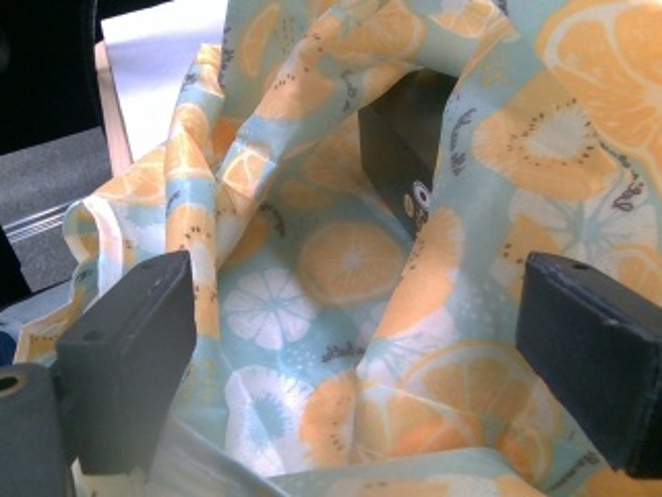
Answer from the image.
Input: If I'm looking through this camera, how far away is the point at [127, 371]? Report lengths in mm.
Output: 66mm
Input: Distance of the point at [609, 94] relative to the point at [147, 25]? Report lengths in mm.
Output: 454mm
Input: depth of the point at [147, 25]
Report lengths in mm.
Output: 450mm
